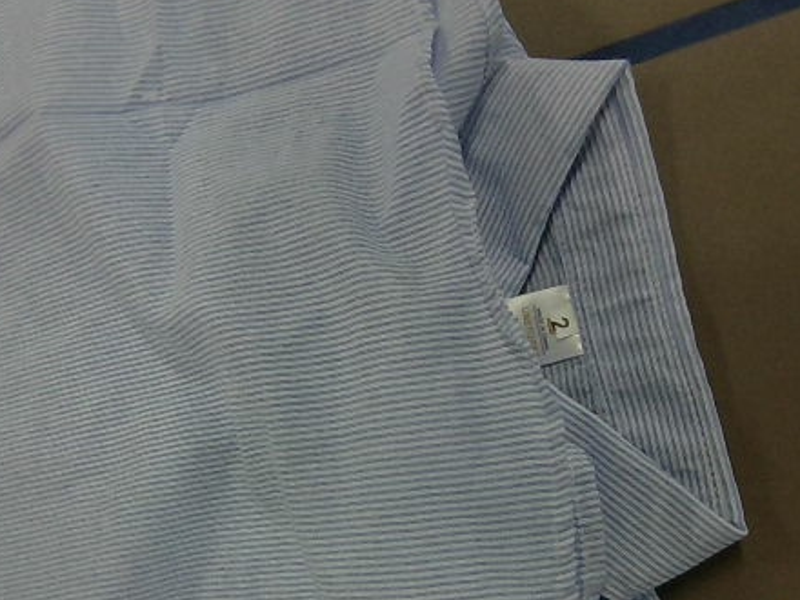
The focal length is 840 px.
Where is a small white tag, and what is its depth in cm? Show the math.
Position in the image: (546, 317)
Edges: (536, 291), (555, 361)
Apparent size = √((555 - 536)² + (361 - 291)²) = 73 px
True size ≈ 2.6 cm
Distance from the camera = focal length · true size / apparent size = 840 · 2.6 / 73 = 29.9 cm
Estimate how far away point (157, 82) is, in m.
0.352
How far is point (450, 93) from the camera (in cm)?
28.8
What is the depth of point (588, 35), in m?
0.298
